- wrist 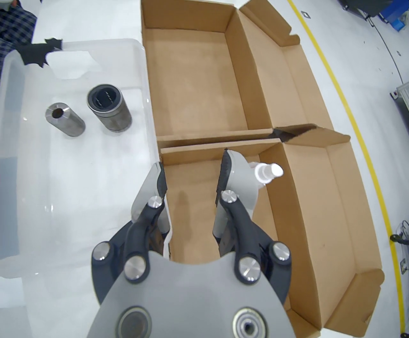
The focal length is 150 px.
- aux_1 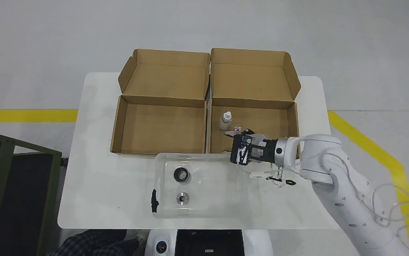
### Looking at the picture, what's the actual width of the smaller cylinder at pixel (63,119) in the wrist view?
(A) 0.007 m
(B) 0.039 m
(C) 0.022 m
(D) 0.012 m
(B)

